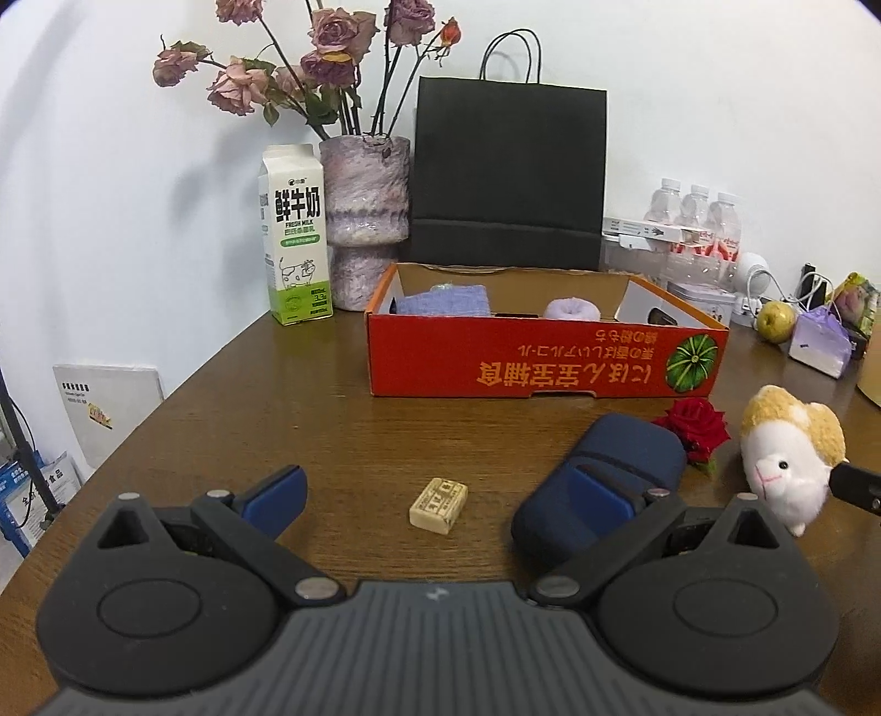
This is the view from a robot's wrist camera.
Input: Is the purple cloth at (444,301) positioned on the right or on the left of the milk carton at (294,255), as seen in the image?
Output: right
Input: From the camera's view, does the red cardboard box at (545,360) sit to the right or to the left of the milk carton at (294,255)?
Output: right
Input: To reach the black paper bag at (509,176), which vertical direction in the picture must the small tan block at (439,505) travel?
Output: up
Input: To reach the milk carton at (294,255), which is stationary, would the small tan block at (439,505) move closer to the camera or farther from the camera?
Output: farther
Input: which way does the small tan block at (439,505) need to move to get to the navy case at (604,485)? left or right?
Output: right
